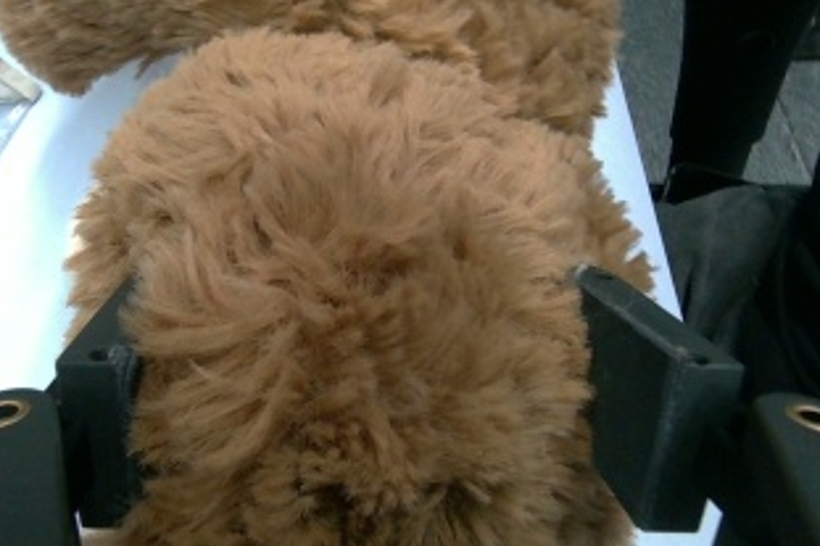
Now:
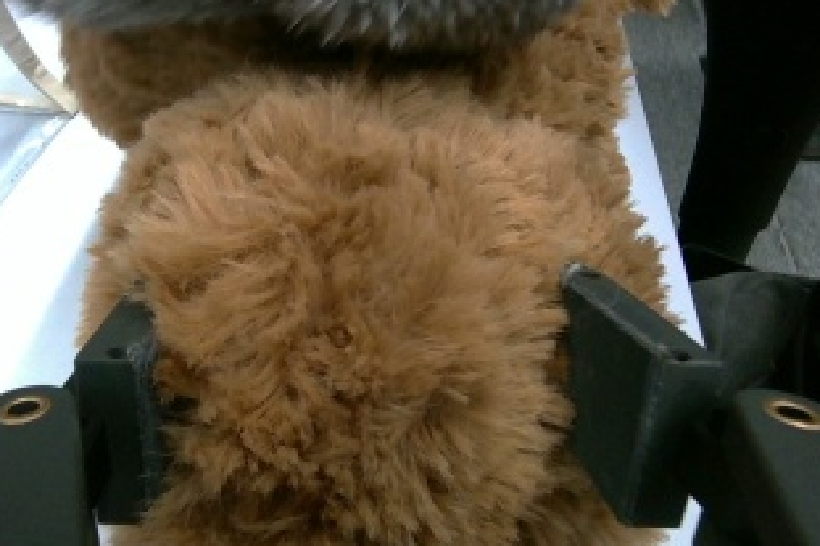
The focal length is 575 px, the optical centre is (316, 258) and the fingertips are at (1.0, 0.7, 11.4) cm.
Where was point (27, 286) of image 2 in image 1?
[7, 276]
